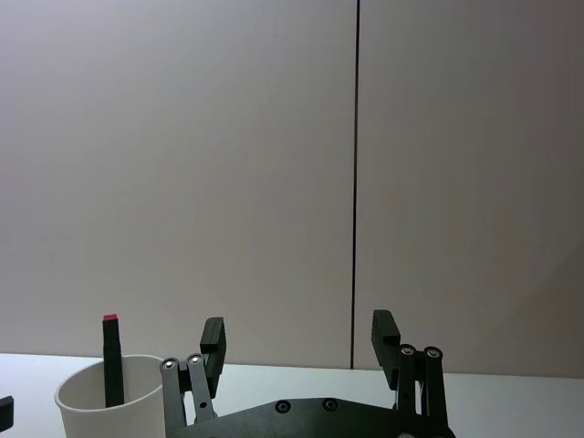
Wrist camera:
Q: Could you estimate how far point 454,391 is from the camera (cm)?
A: 47.8 cm, roughly.
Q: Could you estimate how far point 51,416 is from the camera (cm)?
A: 43.9 cm, roughly.
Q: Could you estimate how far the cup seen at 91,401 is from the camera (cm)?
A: 31.4 cm, roughly.
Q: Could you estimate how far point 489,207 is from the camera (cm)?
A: 47.4 cm, roughly.
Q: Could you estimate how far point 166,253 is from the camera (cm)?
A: 54.5 cm, roughly.
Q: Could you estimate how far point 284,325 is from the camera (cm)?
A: 53.7 cm, roughly.
